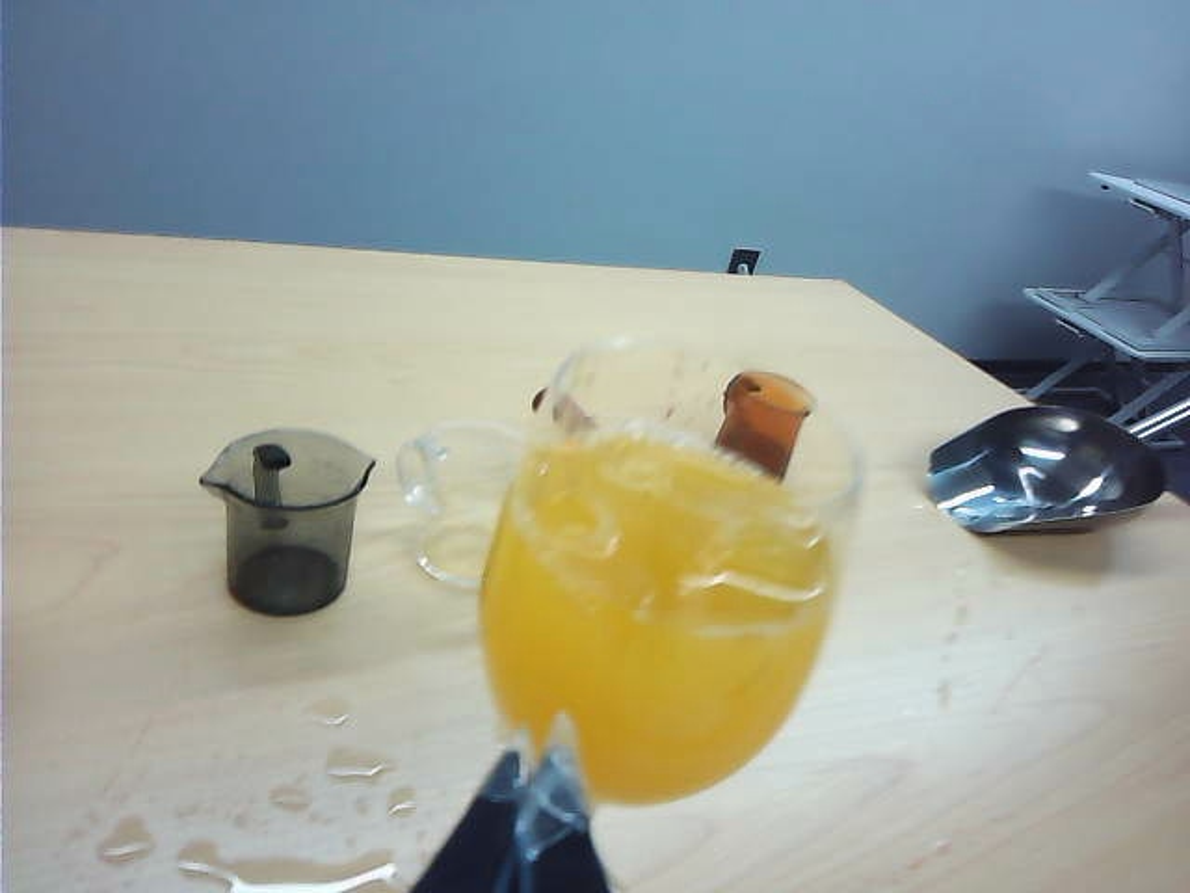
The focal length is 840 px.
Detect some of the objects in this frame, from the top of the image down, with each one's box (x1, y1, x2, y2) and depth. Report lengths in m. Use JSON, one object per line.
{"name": "metal scoop", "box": [928, 398, 1190, 534], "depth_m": 0.634}
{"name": "gray transparent measuring cup", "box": [396, 420, 524, 588], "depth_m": 0.481}
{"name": "gray transparent measuring cup", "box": [201, 428, 374, 616], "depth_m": 0.380}

